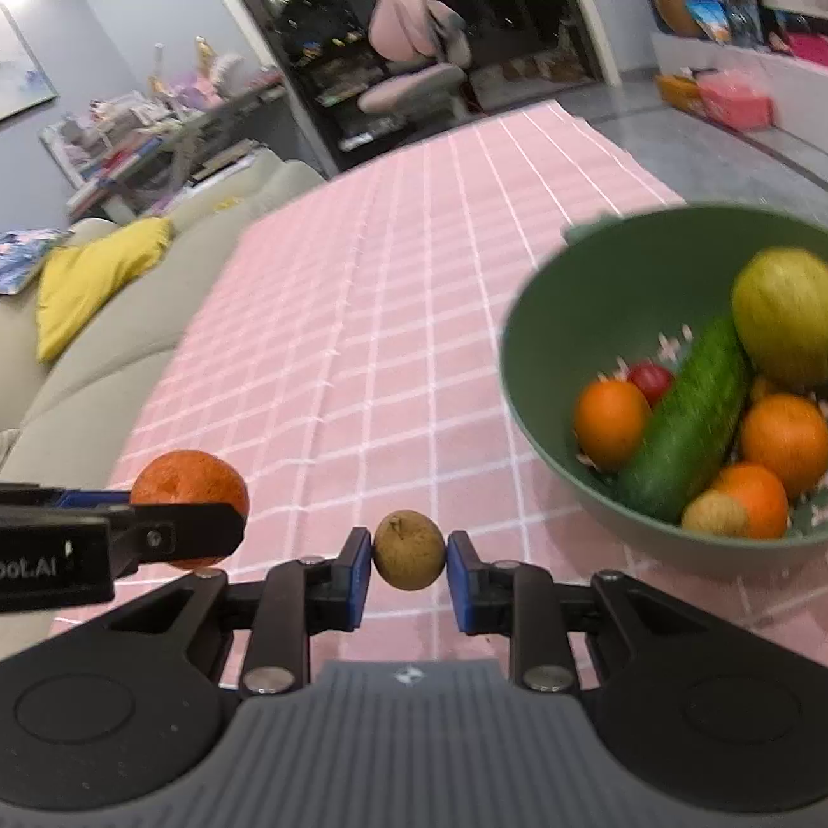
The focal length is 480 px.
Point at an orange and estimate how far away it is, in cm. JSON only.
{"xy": [609, 418], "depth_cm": 19.7}
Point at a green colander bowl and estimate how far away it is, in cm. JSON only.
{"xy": [631, 280], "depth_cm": 23.5}
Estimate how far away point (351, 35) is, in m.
1.78
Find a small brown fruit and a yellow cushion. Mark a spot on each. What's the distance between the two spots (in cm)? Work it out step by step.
Small brown fruit: at (408, 556), depth ≈ 13.1 cm
Yellow cushion: at (83, 277), depth ≈ 102.0 cm
Offset in the image plane ≈ 99.3 cm
Depth offset = 102.0 − 13.1 = 88.9 cm
Total distance = √(offset in the image plane² + depth offset²) = √(99.3² + 88.9²) = 133.3 cm
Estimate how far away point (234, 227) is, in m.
0.96
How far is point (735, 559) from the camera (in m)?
0.11
